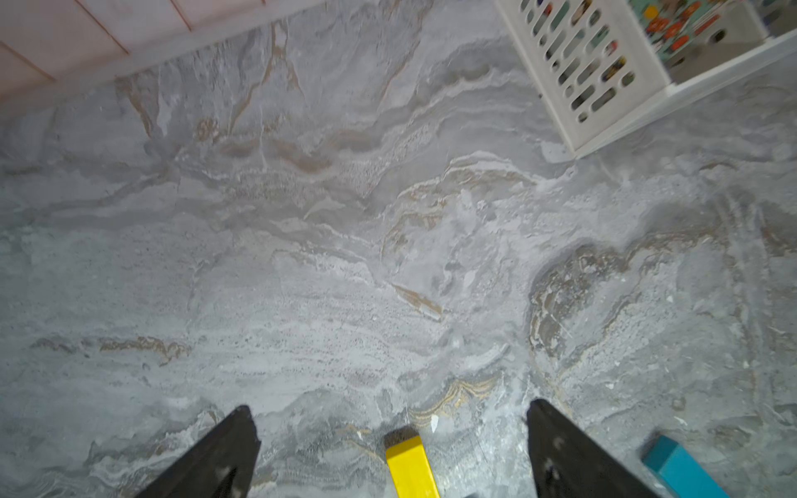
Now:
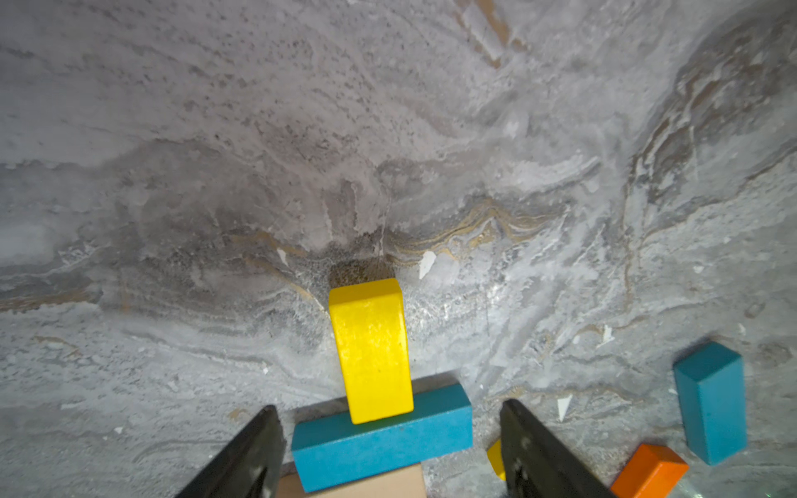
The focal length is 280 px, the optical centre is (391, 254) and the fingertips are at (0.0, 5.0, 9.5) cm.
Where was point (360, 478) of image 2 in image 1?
out of view
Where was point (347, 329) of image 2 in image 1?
[398, 473]
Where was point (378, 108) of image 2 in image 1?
[392, 353]
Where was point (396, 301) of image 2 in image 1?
[421, 450]
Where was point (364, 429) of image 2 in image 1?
out of view
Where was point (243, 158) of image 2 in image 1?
[338, 391]
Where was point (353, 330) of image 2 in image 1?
[401, 473]
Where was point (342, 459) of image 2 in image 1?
out of view
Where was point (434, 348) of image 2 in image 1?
[455, 478]
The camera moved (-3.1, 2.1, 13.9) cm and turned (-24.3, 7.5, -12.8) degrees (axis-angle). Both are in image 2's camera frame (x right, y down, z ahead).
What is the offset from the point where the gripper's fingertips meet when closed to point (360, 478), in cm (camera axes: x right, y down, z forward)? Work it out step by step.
In image 1: out of view, so can't triangulate
Depth by eye ≈ 14.9 cm
Right of the camera ≈ -1.6 cm
Down from the camera ≈ 11.2 cm
From the fingertips = (right, down, depth) - fingertips = (-1.6, 11.2, 14.9) - (0.0, 5.0, 9.5) = (-1.6, 6.2, 5.4) cm
Between the fingers? no
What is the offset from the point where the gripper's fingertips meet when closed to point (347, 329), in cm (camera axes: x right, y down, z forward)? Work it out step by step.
In image 1: (398, 473)
Lens distortion: small, but non-square pixels can throw off triangulation
Depth by eye ≈ 10.9 cm
Right of the camera ≈ -1.7 cm
Down from the camera ≈ 2.7 cm
From the fingertips = (right, down, depth) - fingertips = (-1.7, 2.7, 10.9) - (0.0, 5.0, 9.5) = (-1.7, -2.3, 1.4) cm
Between the fingers? no
